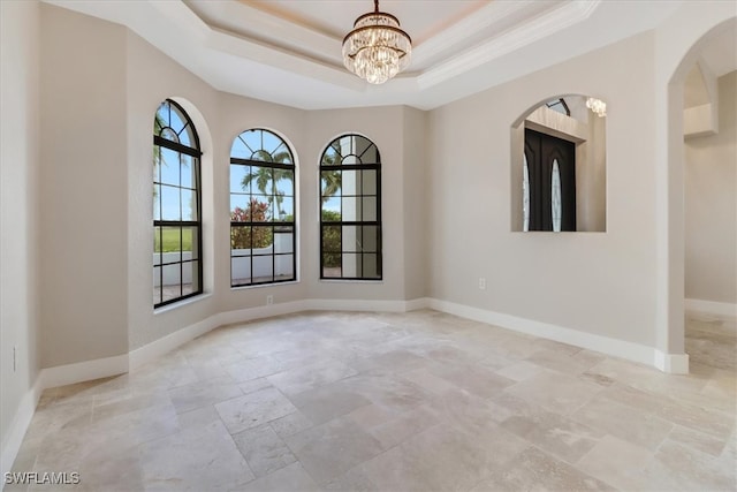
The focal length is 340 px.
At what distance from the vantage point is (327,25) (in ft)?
11.6

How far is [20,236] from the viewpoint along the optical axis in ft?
7.16

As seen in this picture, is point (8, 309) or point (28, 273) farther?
point (28, 273)

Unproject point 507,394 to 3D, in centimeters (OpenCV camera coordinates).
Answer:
(101, 108, 249)

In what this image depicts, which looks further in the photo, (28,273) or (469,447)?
(28,273)

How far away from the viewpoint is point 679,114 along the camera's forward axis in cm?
285

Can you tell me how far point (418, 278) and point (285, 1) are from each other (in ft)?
12.1

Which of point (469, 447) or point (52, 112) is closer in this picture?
point (469, 447)

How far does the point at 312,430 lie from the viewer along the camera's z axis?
207 cm

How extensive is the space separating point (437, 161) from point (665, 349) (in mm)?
3360

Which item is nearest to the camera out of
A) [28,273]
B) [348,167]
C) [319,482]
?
[319,482]

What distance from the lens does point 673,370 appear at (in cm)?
284

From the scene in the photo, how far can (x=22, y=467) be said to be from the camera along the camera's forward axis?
5.73ft

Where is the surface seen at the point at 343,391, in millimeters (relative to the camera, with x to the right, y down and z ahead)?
(-186, 1089, 2566)

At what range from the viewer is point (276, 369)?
298cm

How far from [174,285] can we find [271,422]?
7.99 feet

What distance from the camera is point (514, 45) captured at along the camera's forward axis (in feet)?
11.0

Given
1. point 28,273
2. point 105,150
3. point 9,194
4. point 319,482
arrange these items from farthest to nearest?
point 105,150 > point 28,273 > point 9,194 > point 319,482

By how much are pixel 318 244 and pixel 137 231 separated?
8.00 feet

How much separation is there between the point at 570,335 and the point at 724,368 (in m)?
1.15

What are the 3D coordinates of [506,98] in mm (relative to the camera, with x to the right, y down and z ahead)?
(1660, -1778, 4125)

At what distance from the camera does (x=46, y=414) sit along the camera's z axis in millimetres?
2270

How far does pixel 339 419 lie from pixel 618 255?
296 centimetres
